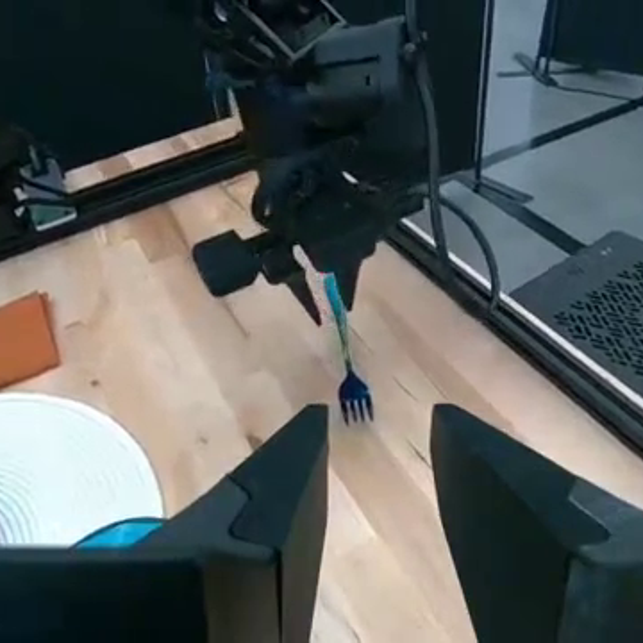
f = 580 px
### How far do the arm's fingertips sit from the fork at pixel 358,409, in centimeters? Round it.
35

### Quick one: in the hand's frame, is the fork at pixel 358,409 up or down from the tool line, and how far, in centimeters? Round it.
17 down

